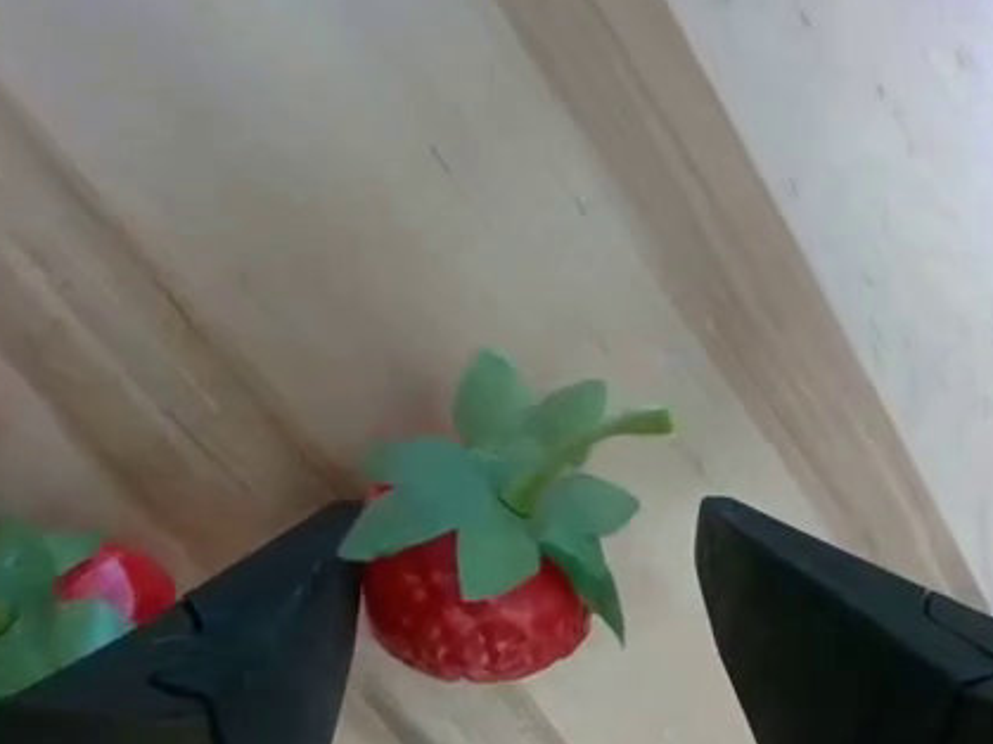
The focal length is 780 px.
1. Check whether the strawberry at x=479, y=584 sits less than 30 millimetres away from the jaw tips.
yes
